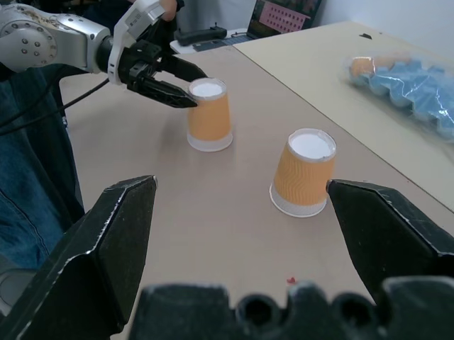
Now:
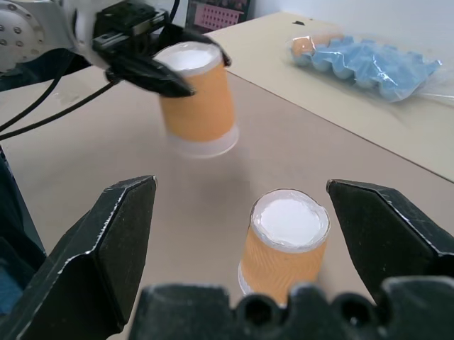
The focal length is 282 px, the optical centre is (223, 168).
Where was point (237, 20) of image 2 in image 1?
[302, 25]
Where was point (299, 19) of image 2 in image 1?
[368, 32]
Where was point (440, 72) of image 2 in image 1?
out of view
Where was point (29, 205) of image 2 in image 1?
[80, 186]
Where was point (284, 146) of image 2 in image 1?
hidden
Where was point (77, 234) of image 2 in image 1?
on the gripper
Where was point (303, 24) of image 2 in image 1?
[370, 38]
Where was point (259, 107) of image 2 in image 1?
[304, 125]
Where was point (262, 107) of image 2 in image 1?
[307, 125]
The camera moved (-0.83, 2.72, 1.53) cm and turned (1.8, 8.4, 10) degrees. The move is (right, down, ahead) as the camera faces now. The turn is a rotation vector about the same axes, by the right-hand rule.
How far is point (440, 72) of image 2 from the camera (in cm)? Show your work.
In image 1: out of view, so can't triangulate
Depth by eye ≈ 50.9 cm
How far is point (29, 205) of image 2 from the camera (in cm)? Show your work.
In image 1: (80, 186)
Lens distortion: small
With the camera's turn undone = (80, 186) rotated by (-1.8, -8.4, -10) degrees = (30, 228)
Disparity in y = 228 - 205 = 23 px
Pixels from centre = 228 - 168 = 60 px
Depth = (focal length × move down - pixels from centre × move ahead) / disparity = (282 × 2.72 - 60 × 1.53) / 23 = (767.04 - 91.8) / 23 = 675.24 / 23 = 29.4 cm
